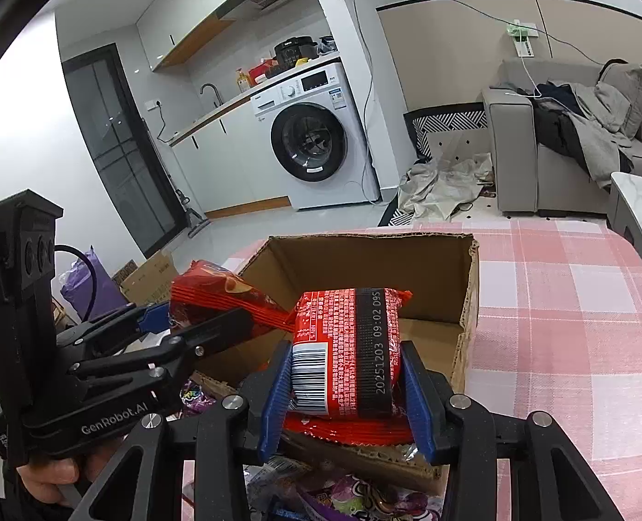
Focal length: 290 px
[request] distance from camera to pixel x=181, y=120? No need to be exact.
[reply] 274 cm
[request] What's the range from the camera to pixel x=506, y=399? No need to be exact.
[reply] 18 cm
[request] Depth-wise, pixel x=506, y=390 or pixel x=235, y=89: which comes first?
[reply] pixel x=506, y=390
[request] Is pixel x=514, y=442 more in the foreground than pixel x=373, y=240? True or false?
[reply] true
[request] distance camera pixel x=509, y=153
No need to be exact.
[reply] 114 cm
